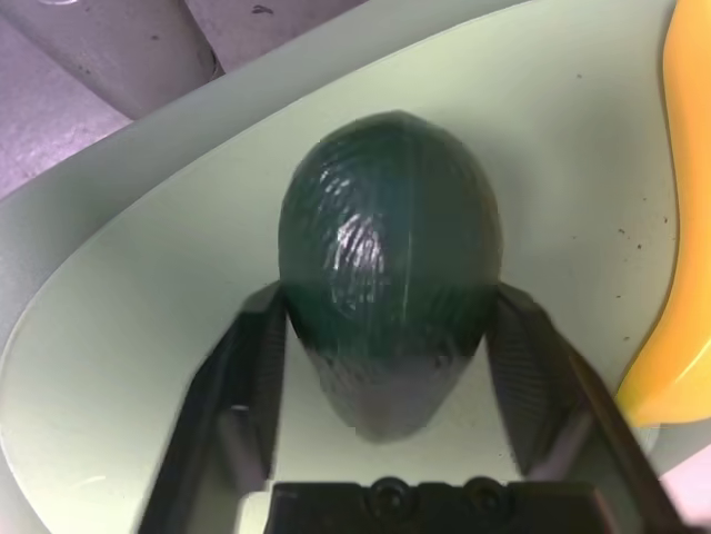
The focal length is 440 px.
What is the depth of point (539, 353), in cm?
9.0
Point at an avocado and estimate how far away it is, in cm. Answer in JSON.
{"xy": [390, 255], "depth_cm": 9.4}
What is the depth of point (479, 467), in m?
0.17
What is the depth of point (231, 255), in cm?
14.6
